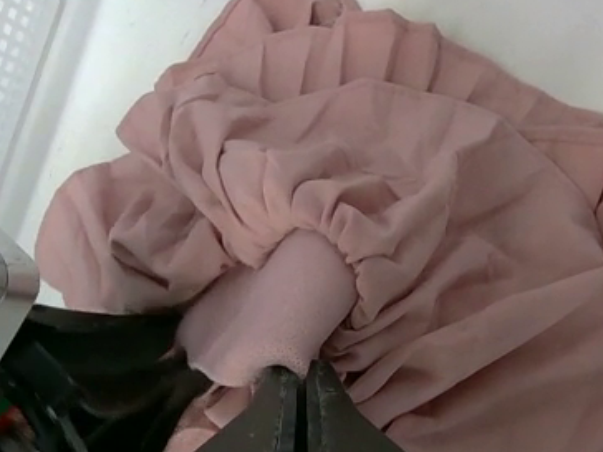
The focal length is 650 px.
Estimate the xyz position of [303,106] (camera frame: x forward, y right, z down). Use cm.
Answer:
(27.5, 0.1, -4.9)

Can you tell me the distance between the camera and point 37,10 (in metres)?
0.439

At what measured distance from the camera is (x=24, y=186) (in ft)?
1.508

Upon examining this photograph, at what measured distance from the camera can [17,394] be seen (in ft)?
0.598

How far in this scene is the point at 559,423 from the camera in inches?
9.57

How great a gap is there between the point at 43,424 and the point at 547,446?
0.589ft

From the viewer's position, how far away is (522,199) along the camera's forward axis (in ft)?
0.903

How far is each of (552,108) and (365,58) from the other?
9.5 cm

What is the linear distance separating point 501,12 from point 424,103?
10.8cm

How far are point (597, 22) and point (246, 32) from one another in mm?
183

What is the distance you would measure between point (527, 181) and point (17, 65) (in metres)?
0.333

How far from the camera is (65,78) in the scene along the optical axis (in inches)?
18.16

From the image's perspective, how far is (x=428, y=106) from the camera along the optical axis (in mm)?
281

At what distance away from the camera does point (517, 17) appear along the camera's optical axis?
35.0 centimetres

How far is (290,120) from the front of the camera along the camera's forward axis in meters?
0.268

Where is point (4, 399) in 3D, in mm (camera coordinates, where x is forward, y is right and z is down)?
(180, -84, 49)

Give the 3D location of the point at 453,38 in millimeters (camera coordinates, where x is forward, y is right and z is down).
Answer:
(361, 82, -100)
